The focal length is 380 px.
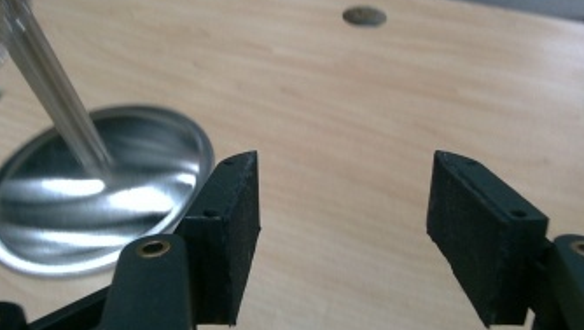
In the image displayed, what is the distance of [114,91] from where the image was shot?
1.077 ft

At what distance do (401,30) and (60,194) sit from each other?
336 millimetres

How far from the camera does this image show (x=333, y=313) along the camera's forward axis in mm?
197

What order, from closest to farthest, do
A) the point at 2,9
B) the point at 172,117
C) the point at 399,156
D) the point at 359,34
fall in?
the point at 2,9
the point at 399,156
the point at 172,117
the point at 359,34

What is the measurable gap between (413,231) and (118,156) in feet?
0.654

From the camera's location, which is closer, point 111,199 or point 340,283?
point 340,283

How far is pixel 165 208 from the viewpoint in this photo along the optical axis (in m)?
0.239

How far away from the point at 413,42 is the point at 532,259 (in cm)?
34.1

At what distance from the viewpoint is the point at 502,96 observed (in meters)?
0.311

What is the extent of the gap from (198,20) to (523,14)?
0.360 m

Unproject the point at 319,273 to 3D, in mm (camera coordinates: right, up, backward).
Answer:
(15, -60, -213)

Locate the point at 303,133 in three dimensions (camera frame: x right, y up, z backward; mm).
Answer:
(9, 24, -287)

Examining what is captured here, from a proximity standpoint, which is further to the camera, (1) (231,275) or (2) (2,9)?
(2) (2,9)

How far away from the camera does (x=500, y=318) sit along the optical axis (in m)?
0.074

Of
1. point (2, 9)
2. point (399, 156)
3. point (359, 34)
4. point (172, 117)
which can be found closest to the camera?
point (2, 9)

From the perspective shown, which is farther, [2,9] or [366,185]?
[366,185]

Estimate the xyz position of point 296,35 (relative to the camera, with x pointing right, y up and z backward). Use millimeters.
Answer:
(5, 131, -383)

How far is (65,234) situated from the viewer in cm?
23.0

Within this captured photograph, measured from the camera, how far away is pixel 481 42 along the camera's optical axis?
14.51 inches

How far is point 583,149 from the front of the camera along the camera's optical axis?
267mm

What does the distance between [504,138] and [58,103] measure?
0.975 feet

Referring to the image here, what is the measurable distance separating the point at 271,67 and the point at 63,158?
0.181m

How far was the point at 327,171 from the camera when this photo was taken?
0.857 feet
